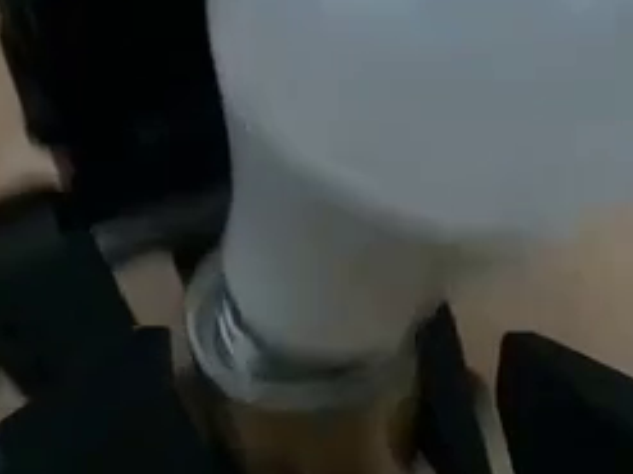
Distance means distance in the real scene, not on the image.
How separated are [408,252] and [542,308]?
0.16 m

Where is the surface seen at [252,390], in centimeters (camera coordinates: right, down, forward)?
(-1.1, 2.5, 13.4)

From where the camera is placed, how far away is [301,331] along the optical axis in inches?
4.80

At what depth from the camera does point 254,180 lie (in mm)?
97

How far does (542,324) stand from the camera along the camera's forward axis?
0.23 m

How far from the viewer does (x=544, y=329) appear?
0.766 ft

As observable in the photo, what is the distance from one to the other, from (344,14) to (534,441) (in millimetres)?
52

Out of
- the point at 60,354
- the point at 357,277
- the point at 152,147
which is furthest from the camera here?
the point at 152,147

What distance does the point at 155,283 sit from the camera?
250mm

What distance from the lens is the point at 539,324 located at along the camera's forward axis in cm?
23.5

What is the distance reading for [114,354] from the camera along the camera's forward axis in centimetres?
9.5

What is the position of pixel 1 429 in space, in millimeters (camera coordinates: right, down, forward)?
(-29, 17, 74)

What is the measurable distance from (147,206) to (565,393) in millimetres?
110

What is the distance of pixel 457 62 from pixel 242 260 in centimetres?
4.8

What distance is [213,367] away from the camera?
0.14 metres

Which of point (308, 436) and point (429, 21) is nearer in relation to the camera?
point (429, 21)

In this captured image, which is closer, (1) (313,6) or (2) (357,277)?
(1) (313,6)

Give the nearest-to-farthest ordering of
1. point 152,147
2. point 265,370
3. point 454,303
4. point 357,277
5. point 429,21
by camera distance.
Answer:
point 429,21
point 357,277
point 265,370
point 152,147
point 454,303

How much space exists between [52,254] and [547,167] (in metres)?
0.10

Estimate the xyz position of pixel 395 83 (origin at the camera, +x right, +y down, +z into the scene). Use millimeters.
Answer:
(8, -15, 82)

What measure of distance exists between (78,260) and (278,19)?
0.09 meters

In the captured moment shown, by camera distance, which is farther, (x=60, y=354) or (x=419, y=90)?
(x=60, y=354)

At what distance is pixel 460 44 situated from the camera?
7.9cm
